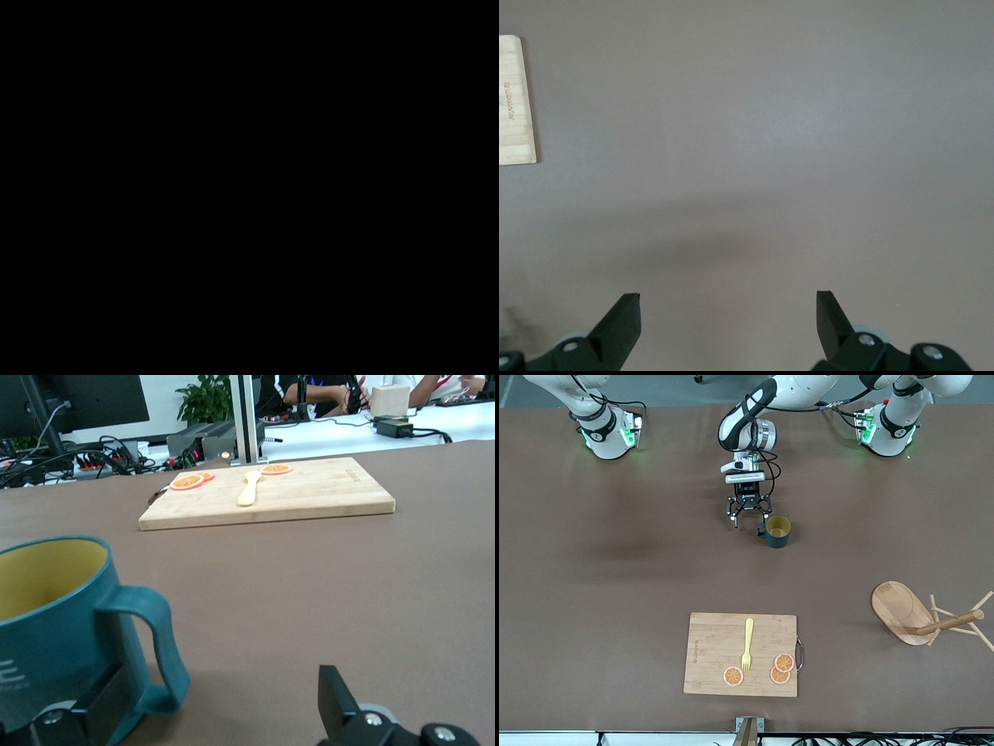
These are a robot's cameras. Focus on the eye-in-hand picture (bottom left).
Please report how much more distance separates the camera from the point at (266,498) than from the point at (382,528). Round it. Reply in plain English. 3 inches farther.
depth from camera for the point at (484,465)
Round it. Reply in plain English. Estimated at 21 inches.
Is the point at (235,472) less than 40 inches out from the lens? yes
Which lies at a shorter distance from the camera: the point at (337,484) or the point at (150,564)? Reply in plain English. I'd say the point at (150,564).
